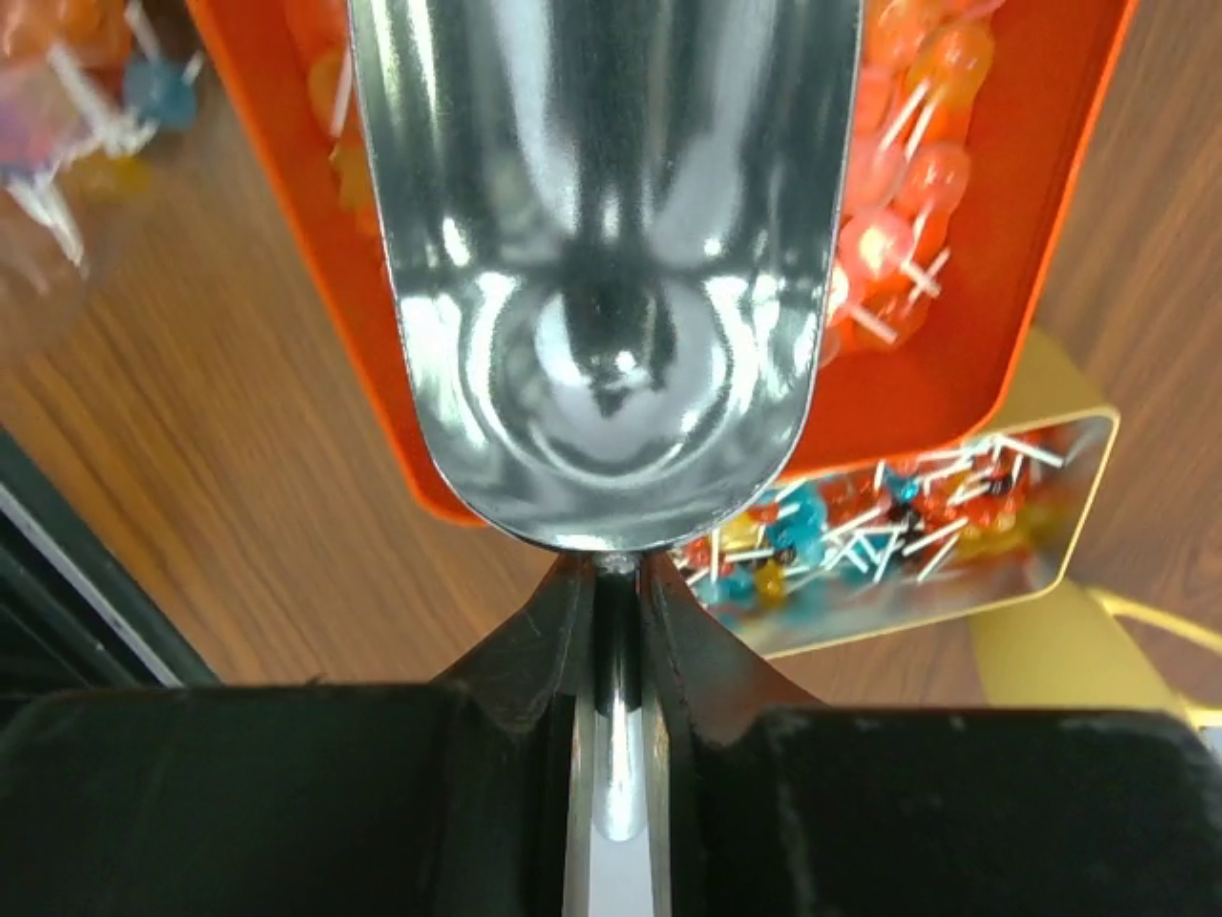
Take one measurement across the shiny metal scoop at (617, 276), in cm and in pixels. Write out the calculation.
Physical span ≈ 5.7 cm
Edge pixels: (390, 276), (827, 276)
Span in the image = 827 - 390 = 437 px
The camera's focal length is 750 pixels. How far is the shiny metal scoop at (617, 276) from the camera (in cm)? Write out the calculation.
Distance = focal length * physical span / span in the image = 750 * 5.7 / 437 = 9.8 cm
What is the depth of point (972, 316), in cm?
23.5
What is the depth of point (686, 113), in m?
0.087
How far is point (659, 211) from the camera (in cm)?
9.3
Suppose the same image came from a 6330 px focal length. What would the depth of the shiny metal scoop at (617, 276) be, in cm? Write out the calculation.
Distance = focal length * physical span / span in the image = 6330 * 5.7 / 437 = 82.6 cm
